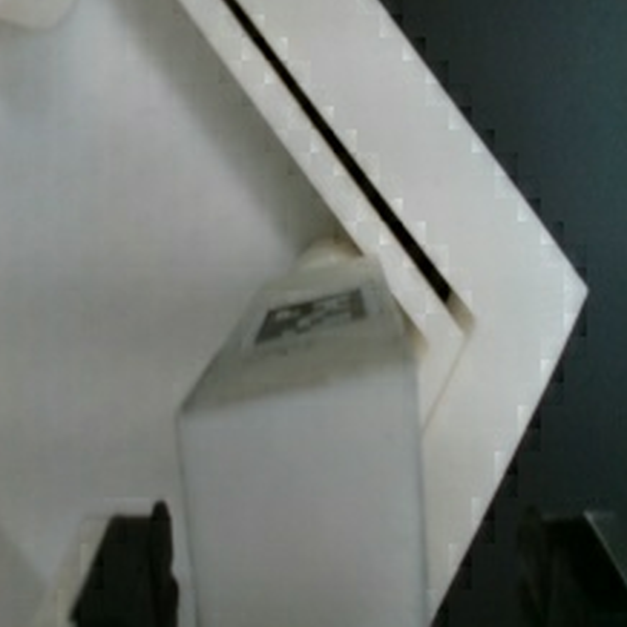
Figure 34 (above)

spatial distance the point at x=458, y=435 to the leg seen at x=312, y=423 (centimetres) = 7.3
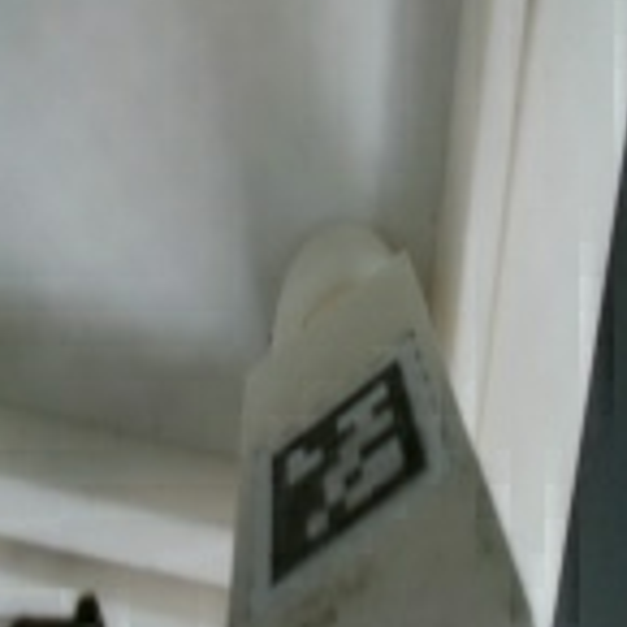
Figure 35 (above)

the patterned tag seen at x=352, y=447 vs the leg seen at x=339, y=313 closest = patterned tag
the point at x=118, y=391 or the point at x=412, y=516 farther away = point at x=118, y=391
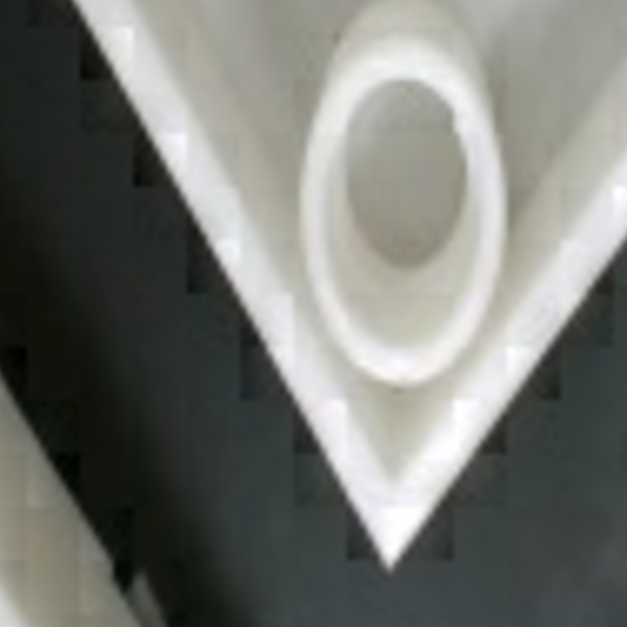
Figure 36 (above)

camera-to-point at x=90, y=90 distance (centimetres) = 19.8
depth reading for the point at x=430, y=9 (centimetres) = 18.0
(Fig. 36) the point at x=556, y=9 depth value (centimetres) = 18.5
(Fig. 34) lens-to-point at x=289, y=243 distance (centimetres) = 14.5
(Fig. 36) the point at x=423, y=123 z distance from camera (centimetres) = 19.0
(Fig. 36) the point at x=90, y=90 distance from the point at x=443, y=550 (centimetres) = 8.3
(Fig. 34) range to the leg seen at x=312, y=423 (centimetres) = 5.6
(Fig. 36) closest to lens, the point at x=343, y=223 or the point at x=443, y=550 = point at x=343, y=223
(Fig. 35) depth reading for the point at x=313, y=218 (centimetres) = 15.8
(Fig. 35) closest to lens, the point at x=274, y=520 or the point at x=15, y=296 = point at x=274, y=520
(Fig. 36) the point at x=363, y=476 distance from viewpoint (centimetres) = 17.5
